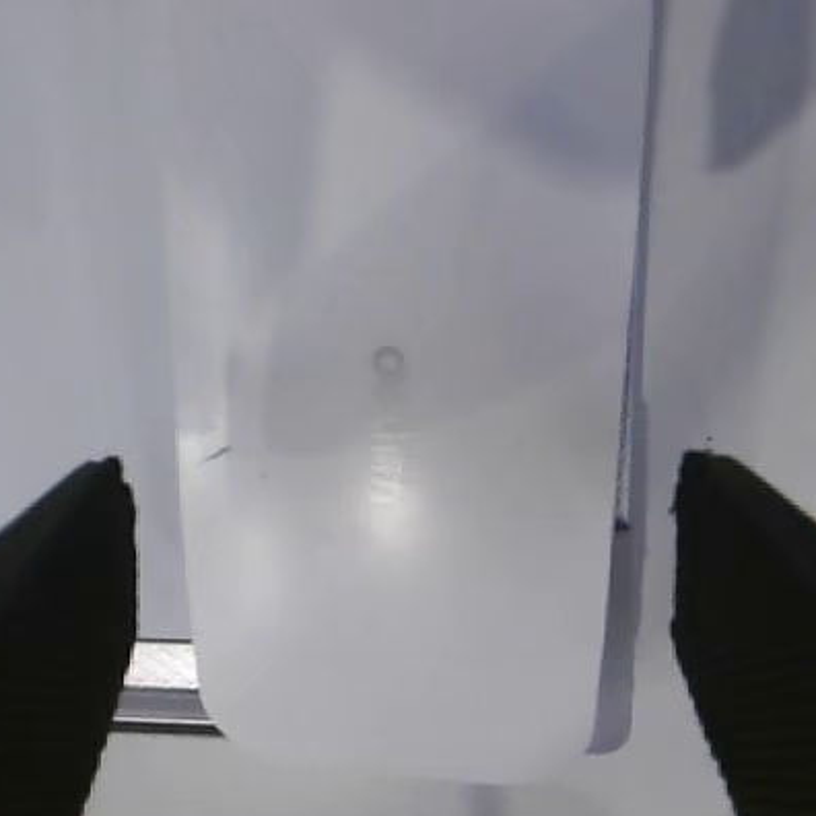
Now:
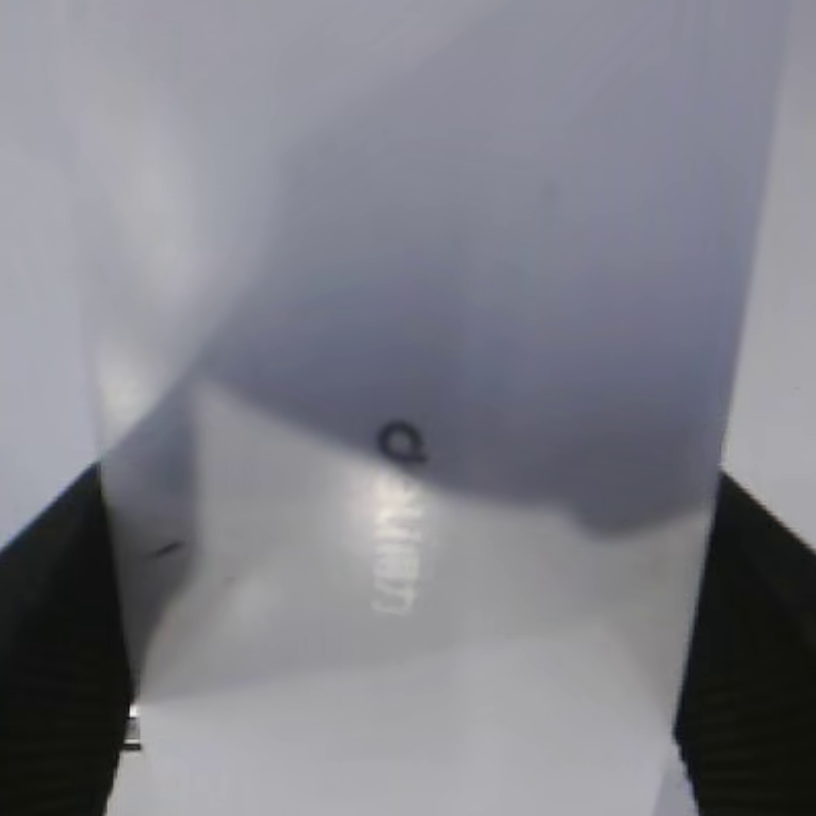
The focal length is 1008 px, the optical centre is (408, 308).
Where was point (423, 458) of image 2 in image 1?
moved
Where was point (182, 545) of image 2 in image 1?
moved
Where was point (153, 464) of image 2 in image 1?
moved
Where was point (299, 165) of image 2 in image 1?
out of view
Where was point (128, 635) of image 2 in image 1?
on the gripper
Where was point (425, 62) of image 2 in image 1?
out of view
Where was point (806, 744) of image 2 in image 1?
on the gripper
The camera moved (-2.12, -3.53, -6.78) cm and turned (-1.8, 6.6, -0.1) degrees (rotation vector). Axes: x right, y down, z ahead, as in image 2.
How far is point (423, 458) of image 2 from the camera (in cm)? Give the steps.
Same point in image 1: it moved, so can't triangulate
Depth by eye: about 9.7 cm
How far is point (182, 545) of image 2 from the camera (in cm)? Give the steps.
Same point in image 1: it moved, so can't triangulate
Depth by eye: about 10.2 cm
